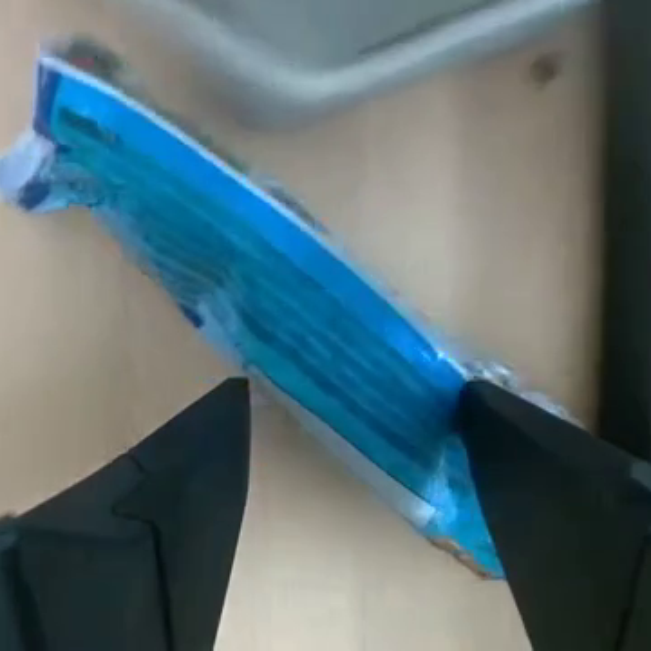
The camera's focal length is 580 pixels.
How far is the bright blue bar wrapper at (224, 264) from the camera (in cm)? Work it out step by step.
Real size ≈ 9.0 cm
Edges: (33, 112), (465, 457)
Size in the image = √((465 - 33)² + (457 - 112)²) = 553 px
Distance from the camera = focal length · real size / size in the image = 580 · 9.0 / 553 = 9.4 cm
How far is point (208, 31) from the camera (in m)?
0.097
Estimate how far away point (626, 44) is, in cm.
12.1
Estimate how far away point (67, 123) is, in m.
0.085
